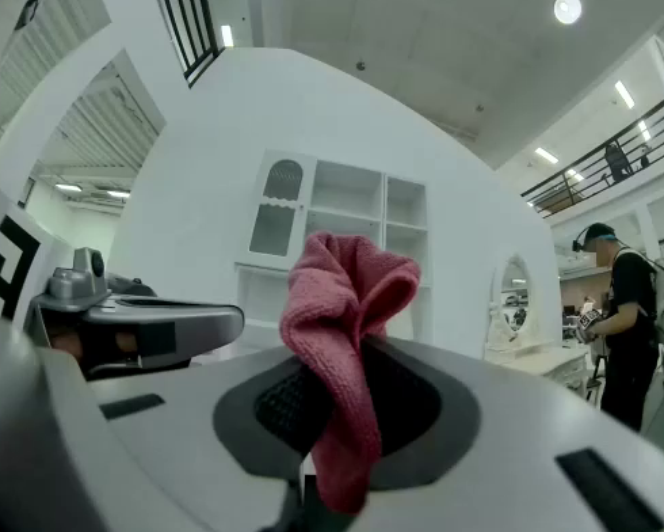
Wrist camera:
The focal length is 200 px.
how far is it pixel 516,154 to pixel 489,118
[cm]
~103.4 cm

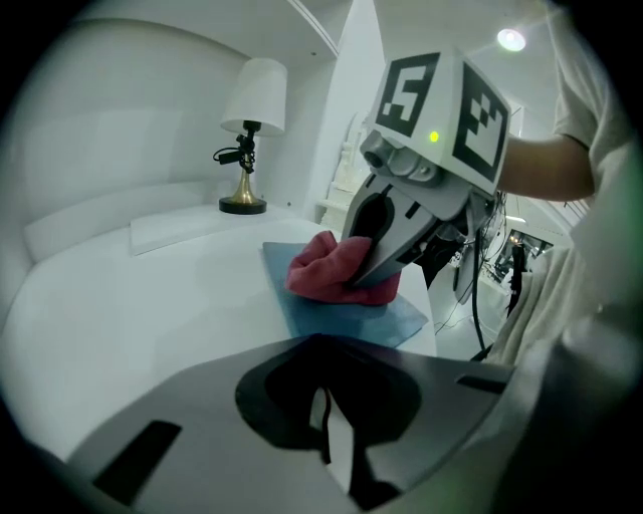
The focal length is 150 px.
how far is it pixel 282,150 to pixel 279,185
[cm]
~11.2 cm

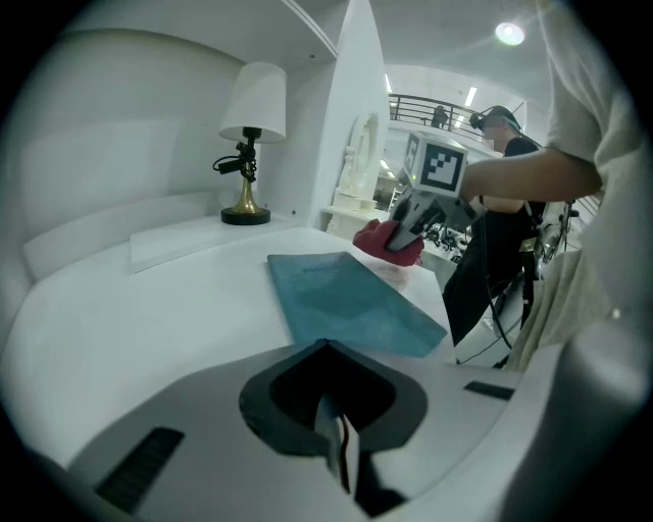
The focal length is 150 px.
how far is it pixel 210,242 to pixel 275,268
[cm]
~15.1 cm

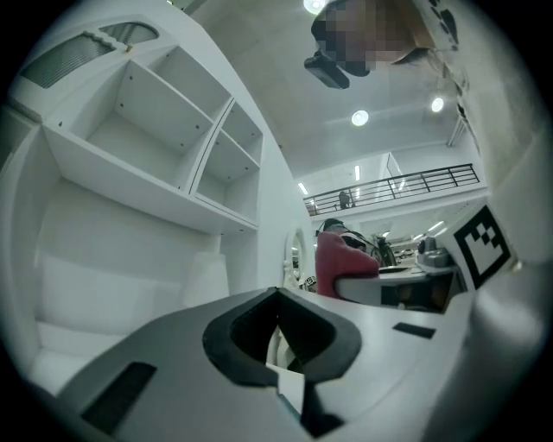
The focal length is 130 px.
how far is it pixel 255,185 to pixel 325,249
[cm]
~47.4 cm

